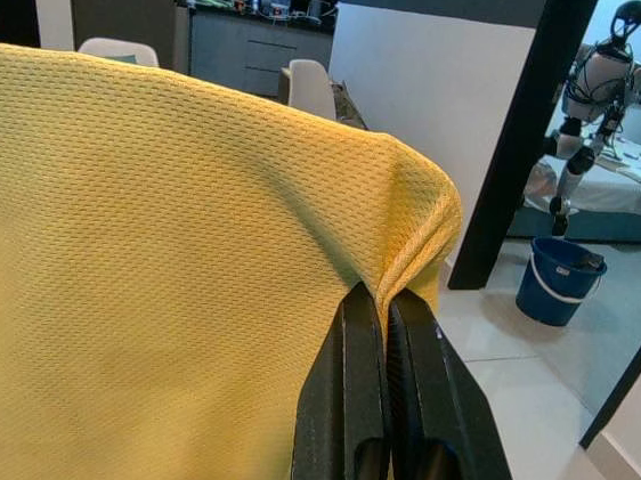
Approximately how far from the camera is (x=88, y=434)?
0.412 ft

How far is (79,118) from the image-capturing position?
94 mm

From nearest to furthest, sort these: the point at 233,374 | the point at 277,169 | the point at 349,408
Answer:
the point at 349,408 → the point at 277,169 → the point at 233,374

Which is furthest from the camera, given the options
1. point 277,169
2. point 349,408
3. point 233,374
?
point 233,374

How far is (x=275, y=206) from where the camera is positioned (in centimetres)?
9.8

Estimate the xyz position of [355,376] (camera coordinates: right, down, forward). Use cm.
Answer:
(0.6, 2.2, 7.6)

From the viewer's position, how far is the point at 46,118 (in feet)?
0.31

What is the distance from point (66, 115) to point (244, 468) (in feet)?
0.32

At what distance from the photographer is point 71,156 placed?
0.10 m

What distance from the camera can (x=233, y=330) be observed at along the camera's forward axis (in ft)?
0.37

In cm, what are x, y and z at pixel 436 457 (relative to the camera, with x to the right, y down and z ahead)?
(1.7, 3.2, 6.6)

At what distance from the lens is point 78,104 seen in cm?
9.4

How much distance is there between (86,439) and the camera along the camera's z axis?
126 millimetres

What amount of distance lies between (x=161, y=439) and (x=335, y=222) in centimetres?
8.0

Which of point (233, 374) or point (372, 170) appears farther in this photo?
point (233, 374)

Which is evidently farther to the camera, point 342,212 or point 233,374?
point 233,374

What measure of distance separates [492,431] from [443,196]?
44 millimetres

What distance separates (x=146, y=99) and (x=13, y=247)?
5.2cm

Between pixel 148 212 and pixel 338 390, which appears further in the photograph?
pixel 148 212

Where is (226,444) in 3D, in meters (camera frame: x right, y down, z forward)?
(-0.025, 0.055, 0.125)

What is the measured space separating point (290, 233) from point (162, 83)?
0.04 m

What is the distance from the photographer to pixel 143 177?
99 millimetres

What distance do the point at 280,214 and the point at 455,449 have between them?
0.184ft
